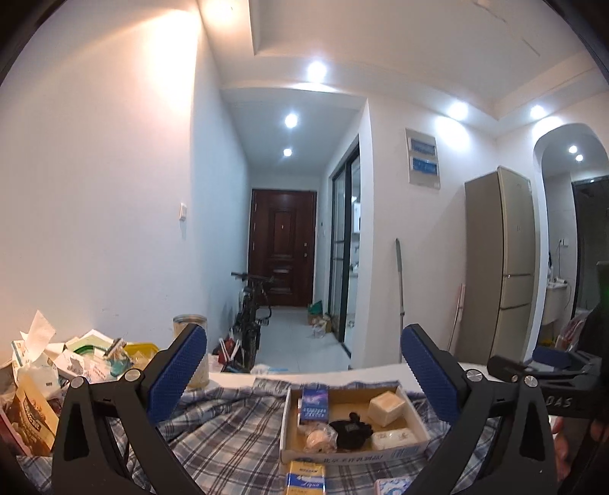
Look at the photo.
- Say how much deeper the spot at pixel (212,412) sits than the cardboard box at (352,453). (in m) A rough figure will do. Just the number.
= 0.1
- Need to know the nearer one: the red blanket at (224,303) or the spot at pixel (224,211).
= red blanket not visible
